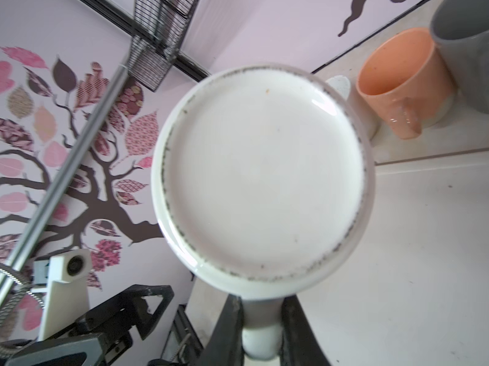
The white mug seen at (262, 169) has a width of 7.2 cm.
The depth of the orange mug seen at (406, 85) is 22.0 cm.
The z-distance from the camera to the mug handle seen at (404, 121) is 22.1 cm.
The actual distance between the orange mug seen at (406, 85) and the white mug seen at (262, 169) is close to 23.2 cm.
